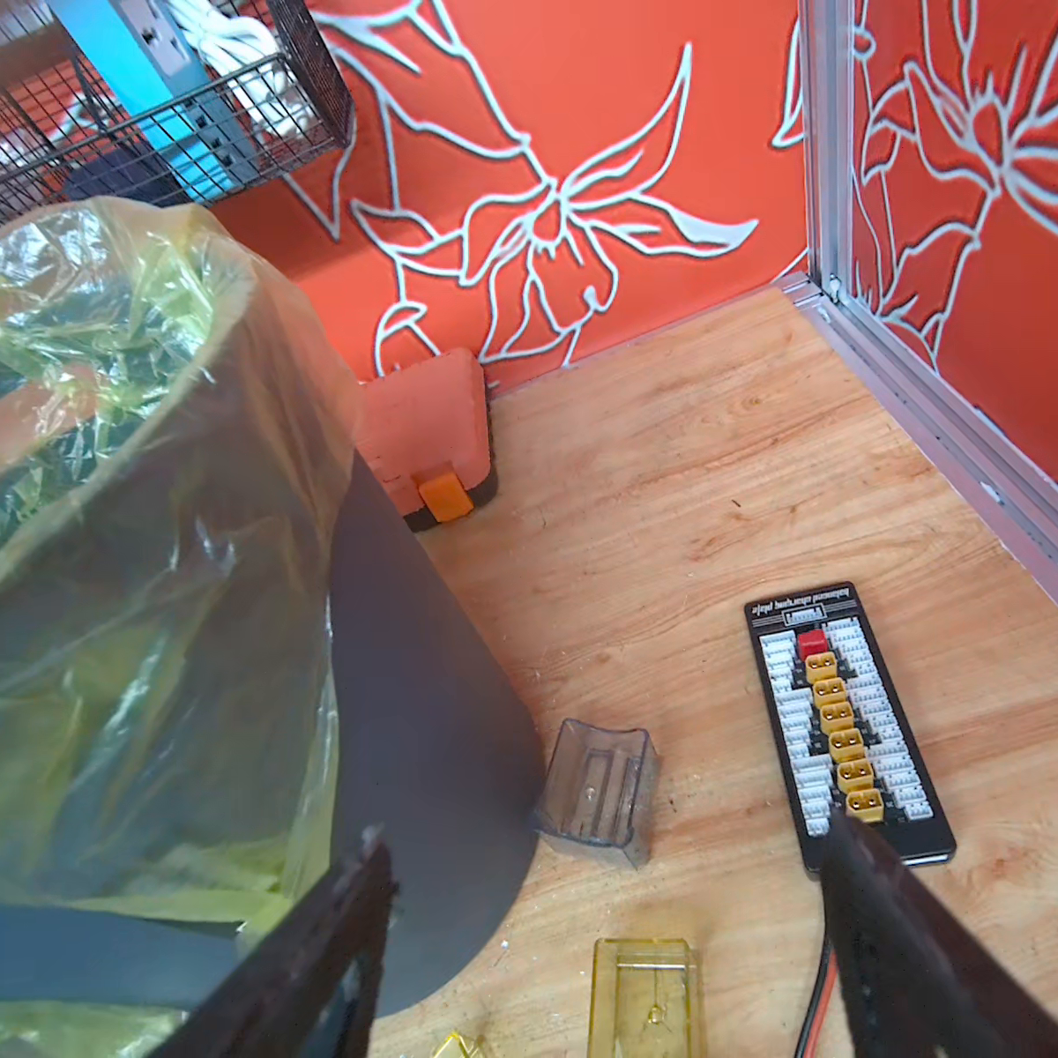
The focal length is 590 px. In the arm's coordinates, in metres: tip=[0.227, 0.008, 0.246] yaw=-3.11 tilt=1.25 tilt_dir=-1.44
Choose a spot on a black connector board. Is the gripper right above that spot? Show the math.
Black connector board: at (848, 725)
Going straight down, the gripper lands at: (765, 1030)
Offset right in the image: about 0.065 m
Offset up in the image: about 0.113 m
Image right, in the arm's axes = (cos(yaw), sin(yaw)) = (cos(-3.11), sin(-3.11)) = (-1.000, -0.032)
Image up, in the arm's axes = (-sin(yaw), cos(yaw)) = (0.032, -1.000)
Move = offset right * image right + offset up * image up = 0.065 * (-1.000, -0.032) + 0.113 * (0.032, -1.000) = (-0.061, -0.115) m
New position = tip + move = (0.227, 0.008) + (-0.061, -0.115) = (0.166, -0.107) m
Length of the move = sqrt((-0.061)^2 + (-0.115)^2) = 0.130 m
Lined up (within 0.02 m)? 0.130 >= 0.02, so no
